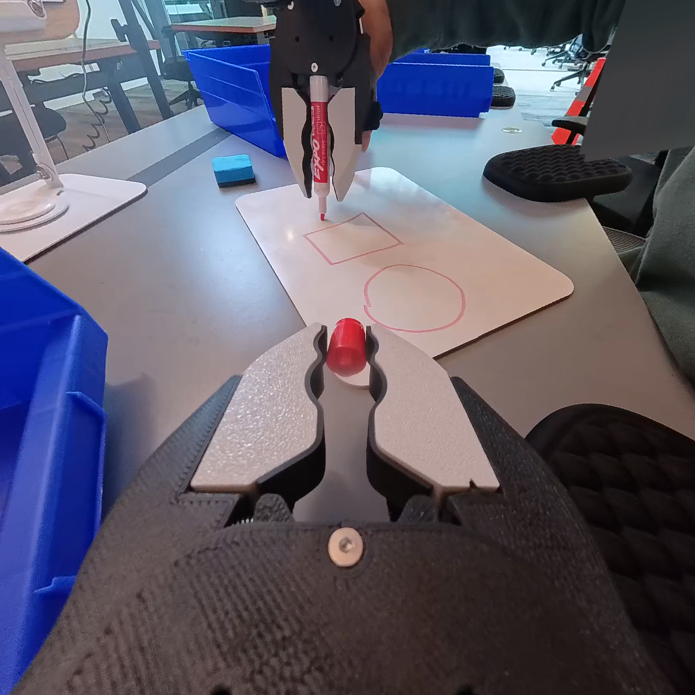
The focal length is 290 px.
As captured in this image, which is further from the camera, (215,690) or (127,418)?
(127,418)

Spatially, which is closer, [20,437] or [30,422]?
[30,422]

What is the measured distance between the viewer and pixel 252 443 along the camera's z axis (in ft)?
0.237

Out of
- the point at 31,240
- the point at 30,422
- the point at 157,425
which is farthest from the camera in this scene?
the point at 31,240

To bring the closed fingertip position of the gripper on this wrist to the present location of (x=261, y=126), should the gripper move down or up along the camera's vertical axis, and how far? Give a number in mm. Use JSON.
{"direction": "up", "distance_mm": 332}

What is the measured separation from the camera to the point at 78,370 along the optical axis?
0.479 feet

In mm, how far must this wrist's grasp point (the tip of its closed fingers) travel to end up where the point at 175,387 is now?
129

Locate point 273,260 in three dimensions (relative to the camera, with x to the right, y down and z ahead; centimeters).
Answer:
(-7.2, -8.5, 28.4)

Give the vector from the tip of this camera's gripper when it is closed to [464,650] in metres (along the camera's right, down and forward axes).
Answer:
(0.016, 0.050, -0.105)

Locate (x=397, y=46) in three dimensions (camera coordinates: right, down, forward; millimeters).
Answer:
(49, -296, 287)

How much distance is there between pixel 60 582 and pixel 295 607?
104mm

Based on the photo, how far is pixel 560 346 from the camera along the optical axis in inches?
8.39

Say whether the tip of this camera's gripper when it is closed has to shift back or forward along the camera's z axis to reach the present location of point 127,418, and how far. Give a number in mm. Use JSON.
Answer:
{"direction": "forward", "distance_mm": 35}

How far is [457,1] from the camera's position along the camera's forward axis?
274 mm

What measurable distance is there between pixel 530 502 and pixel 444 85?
0.838 m

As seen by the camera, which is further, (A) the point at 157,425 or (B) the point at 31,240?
(B) the point at 31,240

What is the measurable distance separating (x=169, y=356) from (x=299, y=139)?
0.782 ft

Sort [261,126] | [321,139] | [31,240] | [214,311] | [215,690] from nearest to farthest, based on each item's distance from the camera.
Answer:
[215,690] < [214,311] < [321,139] < [31,240] < [261,126]

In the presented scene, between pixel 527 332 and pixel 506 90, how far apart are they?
1020 millimetres

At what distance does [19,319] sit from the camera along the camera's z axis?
0.155 meters

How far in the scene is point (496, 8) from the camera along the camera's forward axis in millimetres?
279

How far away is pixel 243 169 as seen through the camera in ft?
1.271

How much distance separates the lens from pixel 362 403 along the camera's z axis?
0.606 feet

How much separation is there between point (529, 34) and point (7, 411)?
21.81 inches

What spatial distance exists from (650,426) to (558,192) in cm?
31.6

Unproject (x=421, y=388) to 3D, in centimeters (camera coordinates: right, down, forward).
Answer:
(2.3, 1.3, 9.0)

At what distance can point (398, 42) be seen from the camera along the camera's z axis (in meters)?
0.284
